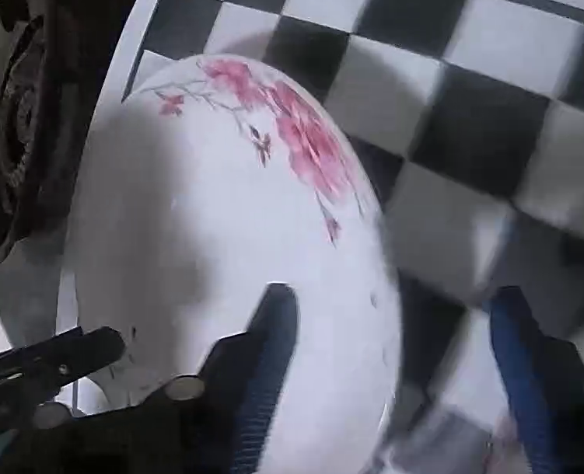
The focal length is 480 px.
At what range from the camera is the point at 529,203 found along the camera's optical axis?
14.6cm

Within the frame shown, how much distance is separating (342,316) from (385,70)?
97 mm

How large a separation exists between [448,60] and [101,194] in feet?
0.664

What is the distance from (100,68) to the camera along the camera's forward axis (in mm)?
301

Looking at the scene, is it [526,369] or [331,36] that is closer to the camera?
[526,369]

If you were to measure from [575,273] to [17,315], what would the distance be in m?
0.485

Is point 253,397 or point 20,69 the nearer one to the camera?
point 253,397

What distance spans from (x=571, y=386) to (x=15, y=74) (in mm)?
479

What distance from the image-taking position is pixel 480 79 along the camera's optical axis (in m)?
0.154

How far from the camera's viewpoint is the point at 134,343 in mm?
272

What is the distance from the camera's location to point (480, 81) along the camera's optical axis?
15.4 cm

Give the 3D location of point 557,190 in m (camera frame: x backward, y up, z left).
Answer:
(-0.140, 0.014, -0.086)

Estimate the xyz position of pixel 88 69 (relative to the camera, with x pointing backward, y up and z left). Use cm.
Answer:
(-30.7, 11.1, 15.0)

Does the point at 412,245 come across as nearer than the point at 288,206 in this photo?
Yes

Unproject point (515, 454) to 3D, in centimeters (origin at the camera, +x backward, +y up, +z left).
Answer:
(-13.9, -7.7, -7.1)

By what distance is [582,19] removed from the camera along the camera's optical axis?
0.128 meters

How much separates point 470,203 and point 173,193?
153 mm

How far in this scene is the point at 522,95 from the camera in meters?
0.145

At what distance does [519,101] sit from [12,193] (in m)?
0.376

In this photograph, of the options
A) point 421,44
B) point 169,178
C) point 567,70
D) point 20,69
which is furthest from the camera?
point 20,69

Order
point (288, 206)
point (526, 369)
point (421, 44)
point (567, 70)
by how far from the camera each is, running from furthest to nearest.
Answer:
point (288, 206), point (421, 44), point (567, 70), point (526, 369)

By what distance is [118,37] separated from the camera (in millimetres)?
290

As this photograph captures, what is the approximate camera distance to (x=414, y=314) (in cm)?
17.5
